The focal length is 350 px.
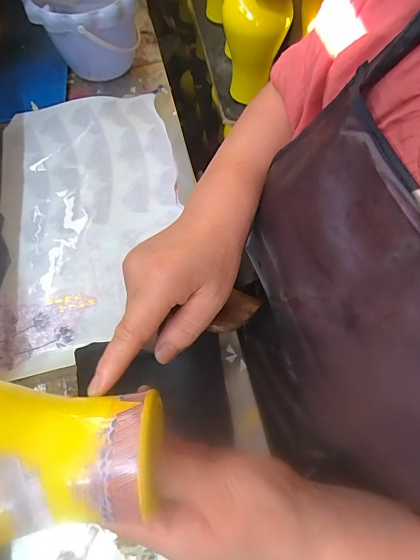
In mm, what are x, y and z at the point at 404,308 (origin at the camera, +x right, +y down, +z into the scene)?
(109, 15, 198)

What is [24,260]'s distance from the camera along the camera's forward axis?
43.2 centimetres

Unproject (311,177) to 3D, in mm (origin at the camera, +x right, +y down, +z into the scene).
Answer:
(69, -70, 235)

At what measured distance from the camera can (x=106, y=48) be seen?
482 mm

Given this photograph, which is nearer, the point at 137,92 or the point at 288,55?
the point at 288,55

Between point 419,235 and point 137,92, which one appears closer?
point 419,235

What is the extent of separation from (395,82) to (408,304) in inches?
5.00

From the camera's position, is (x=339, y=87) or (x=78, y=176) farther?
(x=78, y=176)

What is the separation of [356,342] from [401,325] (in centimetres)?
3.1

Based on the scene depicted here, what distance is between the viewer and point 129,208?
453 millimetres

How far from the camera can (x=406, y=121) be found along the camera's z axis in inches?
7.72

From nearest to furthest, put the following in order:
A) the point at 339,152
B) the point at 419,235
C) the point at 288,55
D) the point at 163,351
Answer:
the point at 419,235 < the point at 339,152 < the point at 163,351 < the point at 288,55

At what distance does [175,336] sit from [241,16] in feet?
1.64

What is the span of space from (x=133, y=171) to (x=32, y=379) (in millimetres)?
283

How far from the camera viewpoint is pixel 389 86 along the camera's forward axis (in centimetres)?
19.8

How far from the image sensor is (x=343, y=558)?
0.744 feet

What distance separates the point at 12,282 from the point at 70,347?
0.373 ft

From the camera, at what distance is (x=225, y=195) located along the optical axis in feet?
0.93

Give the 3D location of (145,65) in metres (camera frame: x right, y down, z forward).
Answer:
(-0.108, -0.358, 0.570)

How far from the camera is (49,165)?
1.592 feet

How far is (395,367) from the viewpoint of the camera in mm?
209

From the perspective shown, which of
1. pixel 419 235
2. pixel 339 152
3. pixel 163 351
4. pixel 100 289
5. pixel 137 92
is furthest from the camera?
pixel 137 92

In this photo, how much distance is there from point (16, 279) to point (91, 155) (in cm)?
19.4
